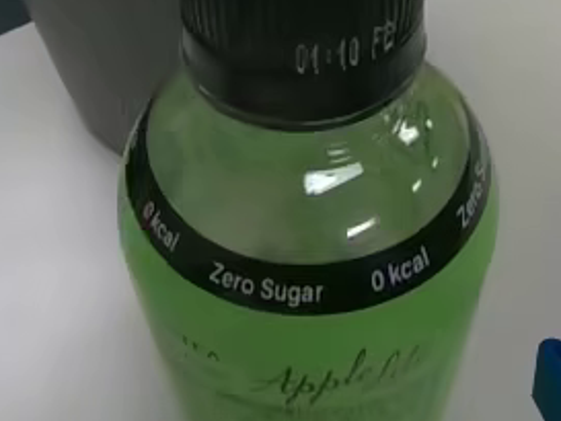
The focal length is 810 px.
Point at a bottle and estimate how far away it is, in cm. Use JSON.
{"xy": [311, 243], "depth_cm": 10.7}
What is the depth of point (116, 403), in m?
0.27
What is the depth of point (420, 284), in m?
0.11
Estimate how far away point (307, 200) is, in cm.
10.5
